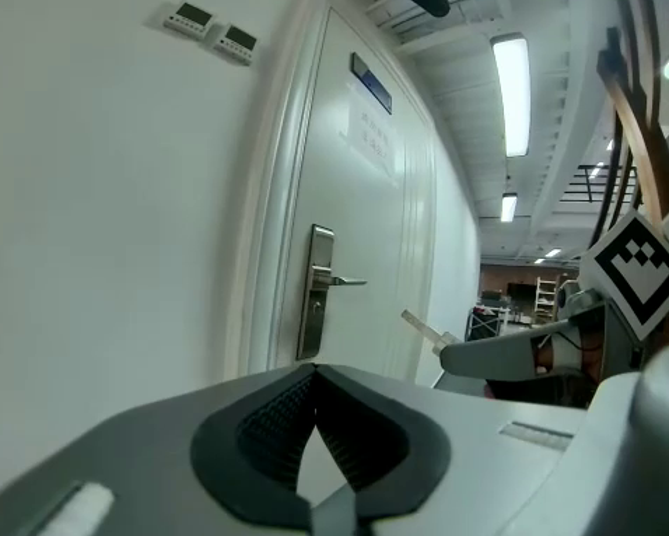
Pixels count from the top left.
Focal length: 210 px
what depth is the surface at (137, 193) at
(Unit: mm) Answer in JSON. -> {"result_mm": 216}
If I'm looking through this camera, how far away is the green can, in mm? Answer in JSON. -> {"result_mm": null}
